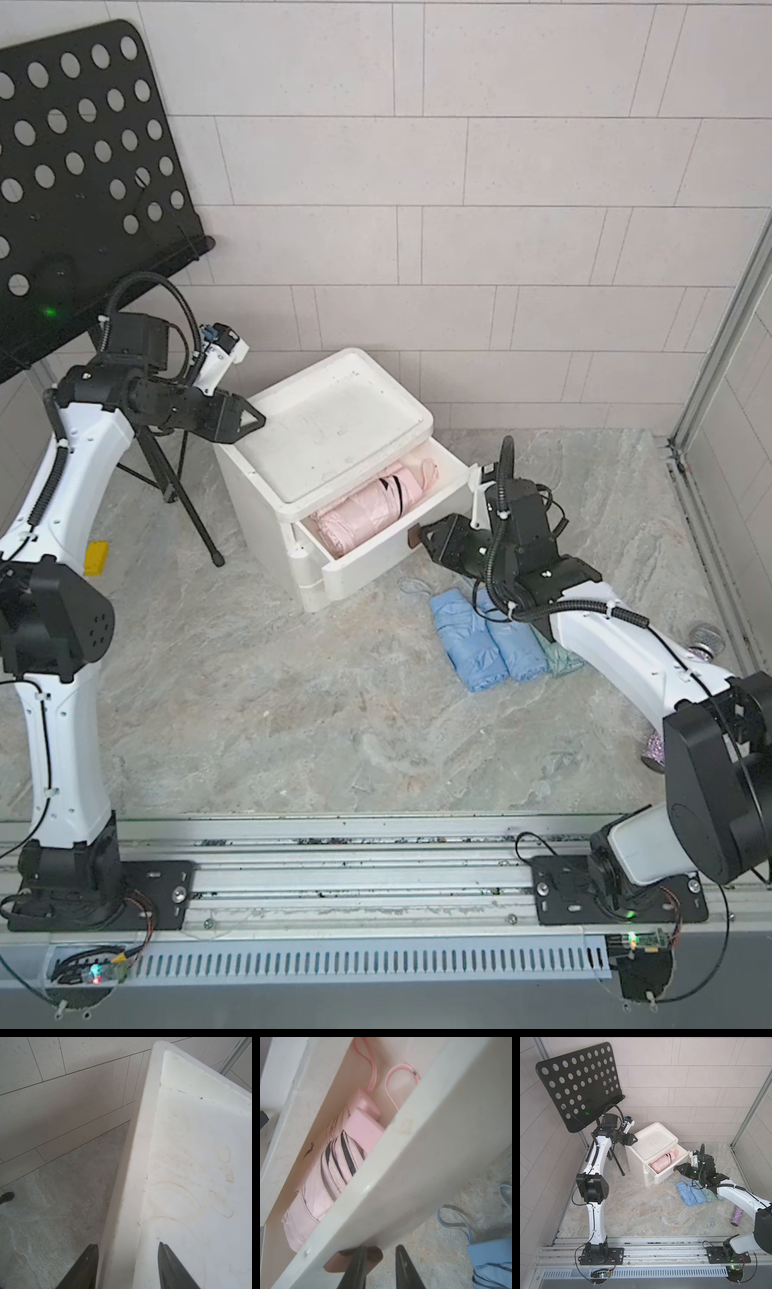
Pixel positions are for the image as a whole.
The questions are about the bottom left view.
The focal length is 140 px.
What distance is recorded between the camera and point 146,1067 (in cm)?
14.6

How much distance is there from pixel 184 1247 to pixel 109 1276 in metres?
0.074

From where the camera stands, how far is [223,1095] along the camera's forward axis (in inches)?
7.26

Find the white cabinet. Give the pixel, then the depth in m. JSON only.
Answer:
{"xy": [206, 1190], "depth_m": 0.137}

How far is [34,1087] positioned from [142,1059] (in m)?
0.223

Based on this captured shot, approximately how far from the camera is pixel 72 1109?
0.291 meters

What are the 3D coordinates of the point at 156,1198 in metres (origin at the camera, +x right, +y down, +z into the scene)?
(0.027, 0.030, 0.124)

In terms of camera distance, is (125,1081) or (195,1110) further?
(125,1081)

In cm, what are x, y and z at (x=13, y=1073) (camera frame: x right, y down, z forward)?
(-14.6, -10.8, 19.1)

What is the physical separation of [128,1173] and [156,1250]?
64mm

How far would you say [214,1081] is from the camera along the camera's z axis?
17.4 cm

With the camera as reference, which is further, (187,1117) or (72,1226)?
(72,1226)

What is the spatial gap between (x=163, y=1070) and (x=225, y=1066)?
0.672 meters

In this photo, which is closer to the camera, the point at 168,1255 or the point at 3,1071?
the point at 168,1255

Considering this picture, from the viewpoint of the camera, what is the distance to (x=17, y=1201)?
318 mm

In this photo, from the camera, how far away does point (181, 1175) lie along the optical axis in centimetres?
13.8

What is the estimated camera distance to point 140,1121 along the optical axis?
0.110 meters

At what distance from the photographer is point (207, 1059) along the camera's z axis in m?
0.504
